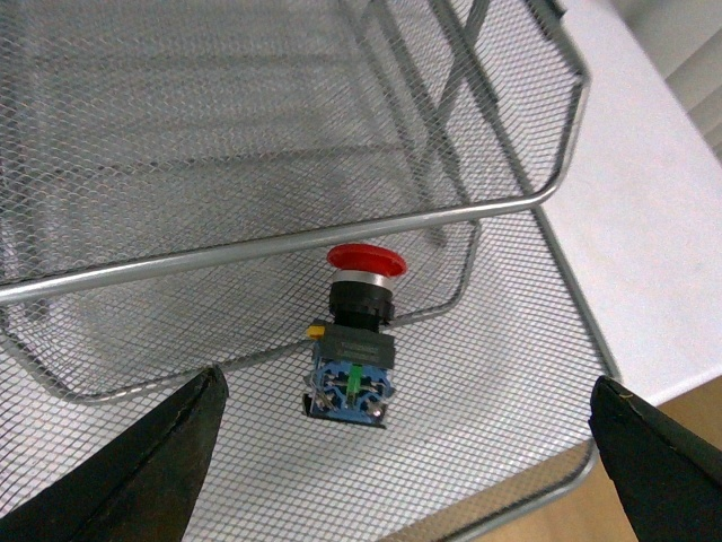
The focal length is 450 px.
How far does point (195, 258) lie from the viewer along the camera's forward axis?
0.490 ft

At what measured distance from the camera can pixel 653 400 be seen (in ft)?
1.036

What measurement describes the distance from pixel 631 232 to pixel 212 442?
389mm

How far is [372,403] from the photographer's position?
17.6 cm

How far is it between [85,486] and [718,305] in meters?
0.453

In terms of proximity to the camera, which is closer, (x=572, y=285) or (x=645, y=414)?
(x=645, y=414)

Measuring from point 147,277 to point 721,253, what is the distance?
461mm

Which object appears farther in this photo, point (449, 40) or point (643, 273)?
point (643, 273)

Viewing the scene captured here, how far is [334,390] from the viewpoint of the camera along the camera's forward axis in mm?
174

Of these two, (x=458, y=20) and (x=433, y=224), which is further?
(x=458, y=20)

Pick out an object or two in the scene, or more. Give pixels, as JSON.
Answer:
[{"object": "lowest tier", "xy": [508, 351]}]

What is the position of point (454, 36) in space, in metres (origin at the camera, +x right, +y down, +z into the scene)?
(0.048, -0.124, 0.230)

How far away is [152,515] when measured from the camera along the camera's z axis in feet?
0.246

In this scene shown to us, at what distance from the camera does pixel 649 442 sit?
3.23 inches

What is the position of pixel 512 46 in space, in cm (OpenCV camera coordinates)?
(7.1, -10.7, 20.8)

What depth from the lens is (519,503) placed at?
0.176 metres

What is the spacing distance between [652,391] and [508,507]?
0.206 meters

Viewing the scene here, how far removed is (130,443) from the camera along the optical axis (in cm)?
7.5
